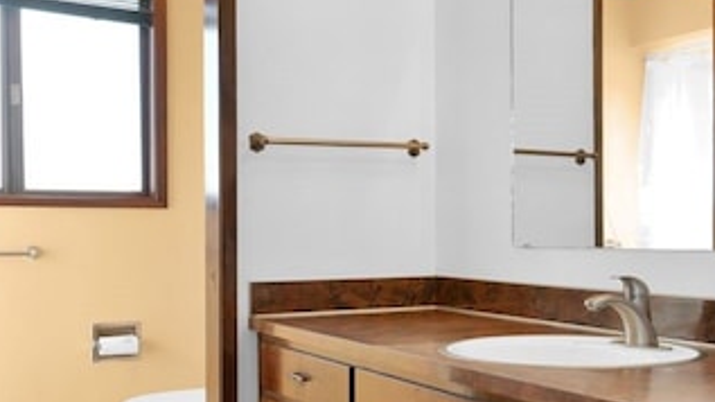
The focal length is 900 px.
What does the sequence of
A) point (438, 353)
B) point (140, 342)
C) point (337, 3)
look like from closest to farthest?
point (438, 353) < point (337, 3) < point (140, 342)

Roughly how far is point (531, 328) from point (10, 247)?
7.04 feet

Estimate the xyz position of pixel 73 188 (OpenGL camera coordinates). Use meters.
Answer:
(-1.14, 0.05, -3.74)

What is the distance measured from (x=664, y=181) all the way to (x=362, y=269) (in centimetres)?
107

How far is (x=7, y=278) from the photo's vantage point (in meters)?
3.49

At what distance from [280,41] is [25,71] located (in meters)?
1.48

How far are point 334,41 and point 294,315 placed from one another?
0.84 metres

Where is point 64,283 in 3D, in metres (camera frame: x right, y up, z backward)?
(-1.13, -0.32, -3.57)

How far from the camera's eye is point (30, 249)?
3521mm

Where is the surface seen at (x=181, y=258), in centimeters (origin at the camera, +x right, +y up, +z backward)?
(-72, -24, -378)

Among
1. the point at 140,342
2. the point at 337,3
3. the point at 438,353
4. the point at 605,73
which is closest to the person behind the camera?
the point at 438,353

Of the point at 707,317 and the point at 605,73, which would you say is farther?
the point at 605,73

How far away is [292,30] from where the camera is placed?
8.97ft

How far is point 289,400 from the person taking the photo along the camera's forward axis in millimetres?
2397

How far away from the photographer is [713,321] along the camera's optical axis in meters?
1.84

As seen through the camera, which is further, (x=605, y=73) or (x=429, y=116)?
(x=429, y=116)

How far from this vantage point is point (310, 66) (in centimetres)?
275

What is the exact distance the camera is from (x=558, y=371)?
1.52m

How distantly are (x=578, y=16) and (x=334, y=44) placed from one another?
31.6 inches

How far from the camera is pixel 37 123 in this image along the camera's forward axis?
374 centimetres

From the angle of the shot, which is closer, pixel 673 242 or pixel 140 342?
pixel 673 242

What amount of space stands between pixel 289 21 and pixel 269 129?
1.10 ft

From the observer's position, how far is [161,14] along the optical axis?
12.5 feet
